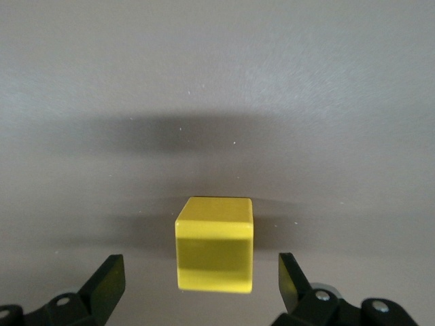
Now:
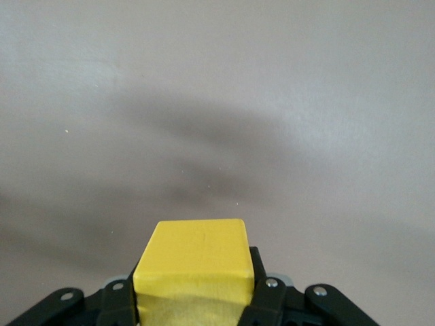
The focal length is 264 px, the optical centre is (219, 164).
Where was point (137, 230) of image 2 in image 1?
[98, 238]
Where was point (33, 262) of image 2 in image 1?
out of view
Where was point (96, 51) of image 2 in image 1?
out of view
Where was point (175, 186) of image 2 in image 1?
[131, 149]
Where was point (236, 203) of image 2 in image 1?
[234, 144]
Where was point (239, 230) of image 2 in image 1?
moved
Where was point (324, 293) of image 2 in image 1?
on the gripper
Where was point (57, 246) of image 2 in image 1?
out of view
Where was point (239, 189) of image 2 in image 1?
[232, 120]
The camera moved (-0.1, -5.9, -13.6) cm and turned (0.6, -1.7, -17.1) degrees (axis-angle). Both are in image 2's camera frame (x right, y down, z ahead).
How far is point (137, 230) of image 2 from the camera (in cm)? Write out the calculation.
Match in image 1: (98, 238)
Lens distortion: small
With the camera's turn undone = (98, 238) rotated by (-0.6, 1.7, 17.1) degrees = (90, 203)
Shift in x = 90 − 137 = -47 px
Pixels from centre = 90 − 219 = -129 px
Depth = (focal length × move right − pixels from centre × move ahead) / shift = (264 × (-0.1) − (-129) × (-13.6)) / (-47) = (-26.4 − 1754.4) / (-47) = -1780.8 / (-47) = 37.9 cm
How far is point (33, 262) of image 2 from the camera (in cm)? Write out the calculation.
Match in image 1: out of view, so can't triangulate
Depth by eye ≈ 41.3 cm
